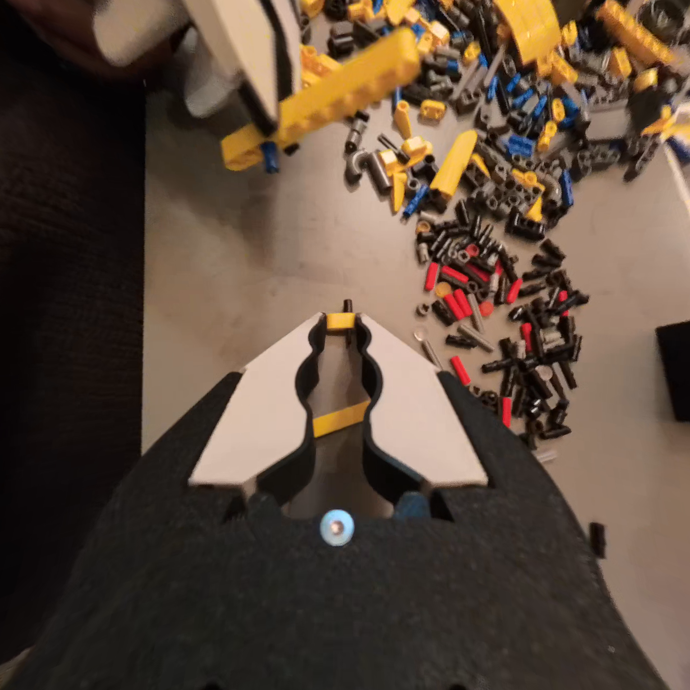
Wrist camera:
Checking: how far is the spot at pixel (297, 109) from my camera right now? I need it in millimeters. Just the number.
90
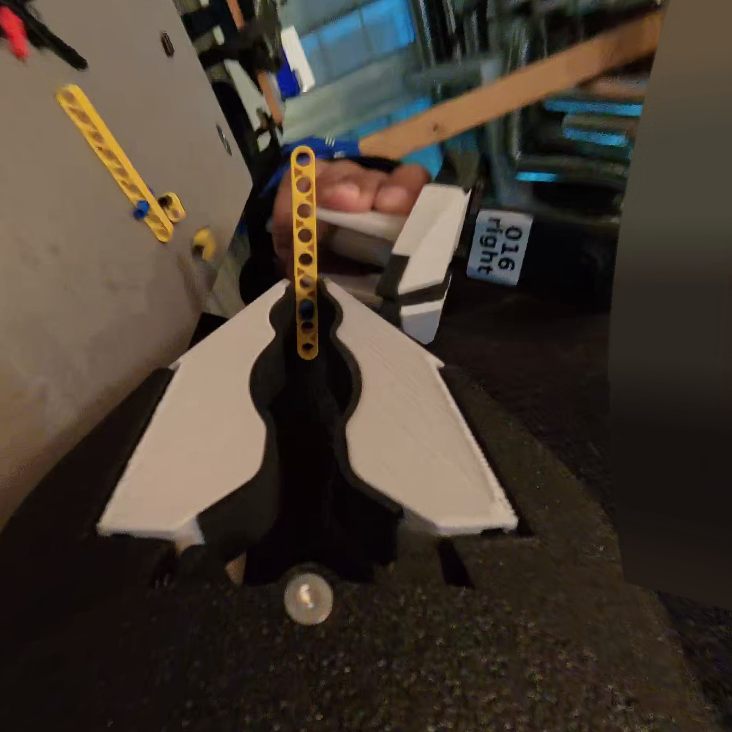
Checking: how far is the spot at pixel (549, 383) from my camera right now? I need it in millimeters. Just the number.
221
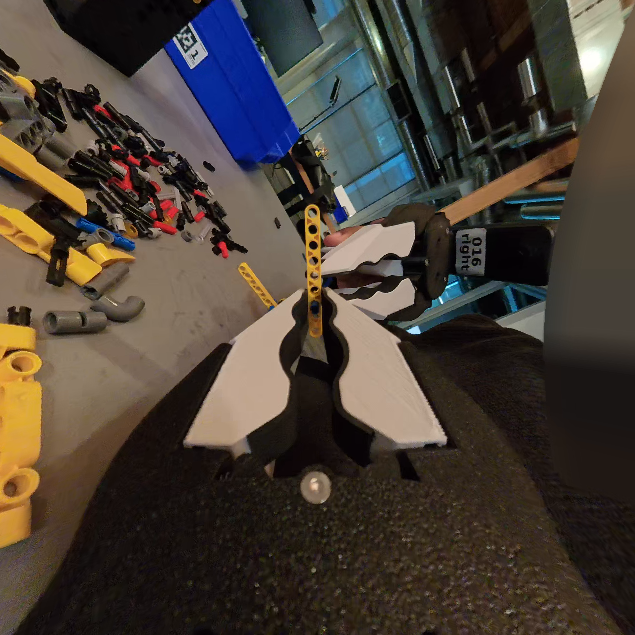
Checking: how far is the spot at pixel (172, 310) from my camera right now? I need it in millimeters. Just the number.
150
